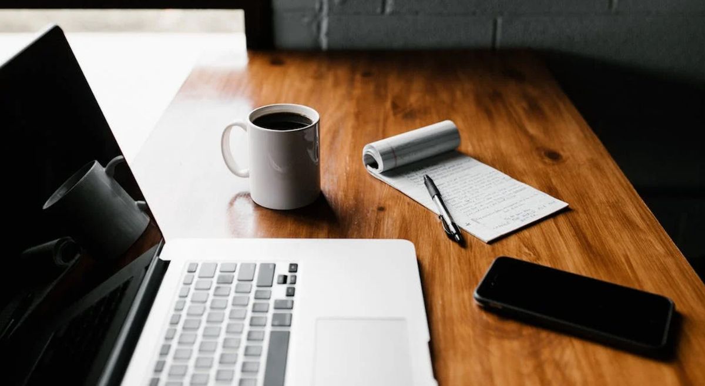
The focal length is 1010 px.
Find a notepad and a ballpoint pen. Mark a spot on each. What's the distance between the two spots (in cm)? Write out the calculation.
Notepad: at (457, 181), depth: about 103.0 cm
Ballpoint pen: at (443, 211), depth: about 96.3 cm
Gap across the image: about 3.5 cm
Depth gap = 103.0 - 96.3 = 6.7 cm
Straight-line distance = sqrt(gap across the image^2 + depth gap^2) = sqrt(3.5^2 + 6.7^2) = 7.6 cm
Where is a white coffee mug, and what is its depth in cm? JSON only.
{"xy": [278, 158], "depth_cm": 94.5}
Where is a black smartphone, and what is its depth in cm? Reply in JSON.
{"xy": [577, 305], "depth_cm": 83.1}
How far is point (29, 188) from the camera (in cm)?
76.0
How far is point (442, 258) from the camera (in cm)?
90.6
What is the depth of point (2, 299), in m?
0.729
